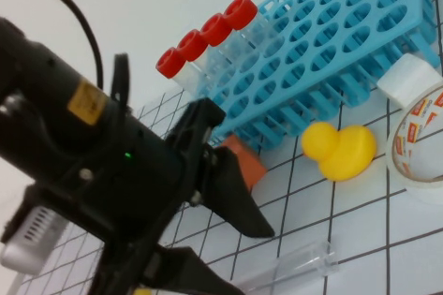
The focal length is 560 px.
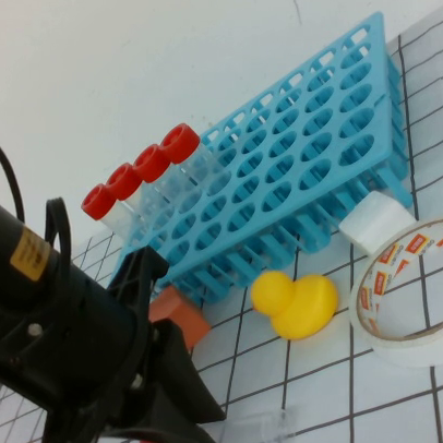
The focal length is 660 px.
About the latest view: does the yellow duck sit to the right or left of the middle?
right
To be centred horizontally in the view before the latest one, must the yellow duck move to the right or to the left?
left
